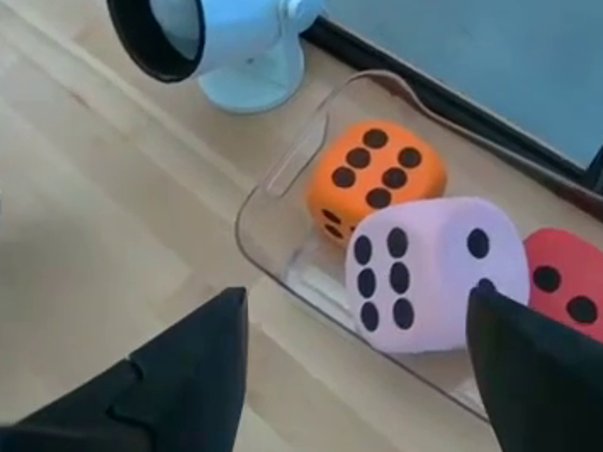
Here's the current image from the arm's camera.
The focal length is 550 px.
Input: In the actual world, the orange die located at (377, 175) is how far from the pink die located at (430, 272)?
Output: ~11.6 centimeters
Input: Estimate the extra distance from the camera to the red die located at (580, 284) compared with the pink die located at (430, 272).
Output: Something like 5.6 centimeters.
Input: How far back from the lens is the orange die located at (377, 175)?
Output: That's 38.5 centimeters.
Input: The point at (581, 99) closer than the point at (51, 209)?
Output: No.
